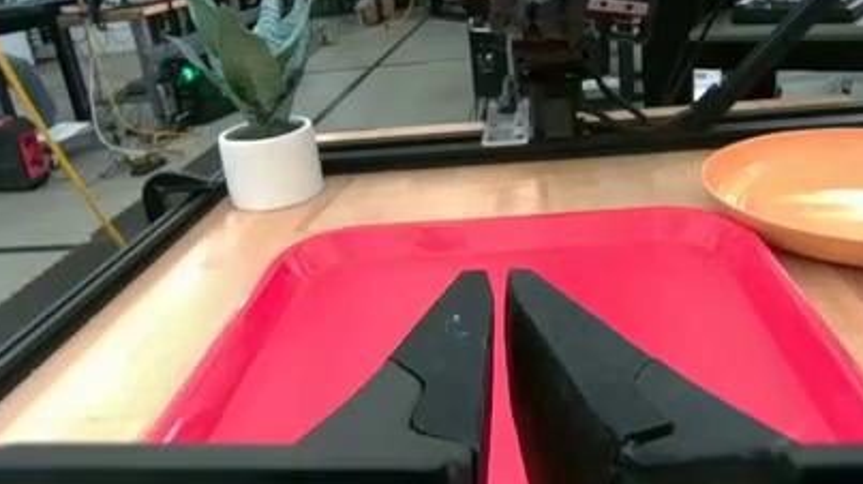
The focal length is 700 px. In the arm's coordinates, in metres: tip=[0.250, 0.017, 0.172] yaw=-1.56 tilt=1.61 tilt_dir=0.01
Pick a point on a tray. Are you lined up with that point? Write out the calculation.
Tray: pixel (664, 268)
Going straight down, the gripper lands: below the image
Error right in the image ≈ 0.132 m
Error up in the image ≈ 0.355 m
Image right, in the arm's axes = (cos(yaw), sin(yaw)) = (cos(-1.56), sin(-1.56)) = (0.011, -1.000)
Image up, in the arm's axes = (-sin(yaw), cos(yaw)) = (1.000, 0.011)
Move = error right × image right + error up × image up = 0.132 × (0.011, -1.000) + 0.355 × (1.000, 0.011) = (0.356, -0.128) m
Goal = tip + move = (0.250, 0.017) + (0.356, -0.128) = (0.606, -0.111) m
Length of the move = √(0.356² + (-0.128)²) = 0.378 m
Lined up (within 0.02 m)? 0.378 ≥ 0.02, so no
